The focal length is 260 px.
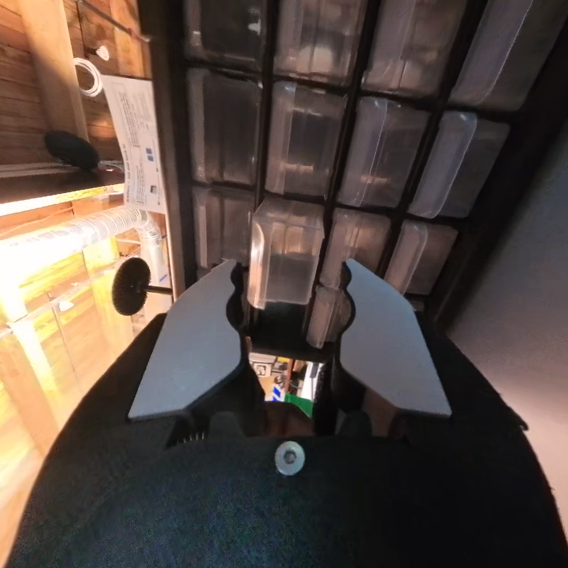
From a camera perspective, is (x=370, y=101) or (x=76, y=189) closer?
(x=370, y=101)

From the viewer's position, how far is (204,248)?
17.9 centimetres

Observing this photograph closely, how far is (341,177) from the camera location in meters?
0.16

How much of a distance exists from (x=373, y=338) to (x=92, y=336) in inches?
181.10

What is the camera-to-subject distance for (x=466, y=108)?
132 millimetres

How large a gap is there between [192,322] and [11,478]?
452.1 cm

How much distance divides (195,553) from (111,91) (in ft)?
2.58

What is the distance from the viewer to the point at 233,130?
5.84 inches

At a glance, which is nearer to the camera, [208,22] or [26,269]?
[208,22]

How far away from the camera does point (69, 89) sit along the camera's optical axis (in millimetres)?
2514

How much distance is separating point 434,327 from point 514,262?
0.364 feet

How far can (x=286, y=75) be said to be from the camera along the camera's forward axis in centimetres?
13.3

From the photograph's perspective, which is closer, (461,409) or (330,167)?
(461,409)

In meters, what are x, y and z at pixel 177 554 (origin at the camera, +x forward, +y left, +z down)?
(0.040, 0.016, 0.041)

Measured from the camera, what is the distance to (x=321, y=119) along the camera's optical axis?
143 millimetres

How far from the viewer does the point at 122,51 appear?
3.33 m

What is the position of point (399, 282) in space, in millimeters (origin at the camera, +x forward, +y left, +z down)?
(180, -82, -1)
